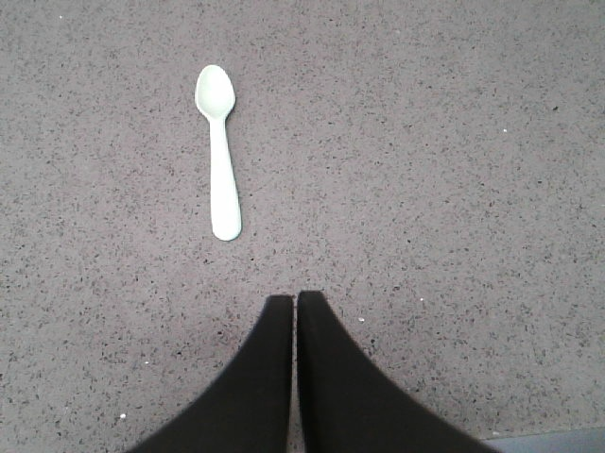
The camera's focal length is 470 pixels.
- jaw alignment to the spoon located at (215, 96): Left: 0.059 meters / up: 0.014 meters.
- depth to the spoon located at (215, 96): 0.387 meters.
